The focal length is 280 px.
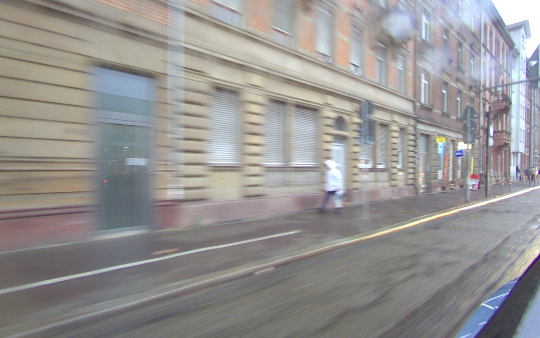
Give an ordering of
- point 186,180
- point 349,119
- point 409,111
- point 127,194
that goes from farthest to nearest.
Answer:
point 409,111 > point 349,119 > point 186,180 > point 127,194

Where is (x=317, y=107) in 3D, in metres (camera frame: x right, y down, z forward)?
(1.81, -1.99, 9.93)

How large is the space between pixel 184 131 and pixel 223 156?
56.0 inches

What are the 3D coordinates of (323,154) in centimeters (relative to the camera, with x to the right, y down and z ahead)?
(203, -39, 995)

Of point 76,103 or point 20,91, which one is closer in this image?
point 20,91

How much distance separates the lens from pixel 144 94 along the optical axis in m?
6.23

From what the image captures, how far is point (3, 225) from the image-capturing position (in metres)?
4.52

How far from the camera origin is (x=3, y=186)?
456 centimetres

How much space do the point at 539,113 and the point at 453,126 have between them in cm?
4328

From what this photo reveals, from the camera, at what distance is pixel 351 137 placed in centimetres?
1113

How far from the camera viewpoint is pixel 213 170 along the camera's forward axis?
7170 millimetres

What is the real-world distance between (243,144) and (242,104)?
106 centimetres

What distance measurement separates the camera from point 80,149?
17.2 feet

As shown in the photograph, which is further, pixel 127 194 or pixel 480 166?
pixel 480 166

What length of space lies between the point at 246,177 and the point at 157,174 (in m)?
2.36

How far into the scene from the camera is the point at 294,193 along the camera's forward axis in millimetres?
8940

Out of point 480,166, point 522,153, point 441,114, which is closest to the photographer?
point 441,114

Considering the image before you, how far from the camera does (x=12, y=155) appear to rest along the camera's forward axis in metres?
4.66

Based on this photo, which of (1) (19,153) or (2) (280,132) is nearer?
(1) (19,153)

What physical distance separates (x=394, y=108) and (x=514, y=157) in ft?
98.9

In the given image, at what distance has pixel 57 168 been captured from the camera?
503 cm

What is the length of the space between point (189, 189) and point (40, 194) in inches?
108

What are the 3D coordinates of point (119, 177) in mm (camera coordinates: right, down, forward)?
(-3133, 229, 5935)
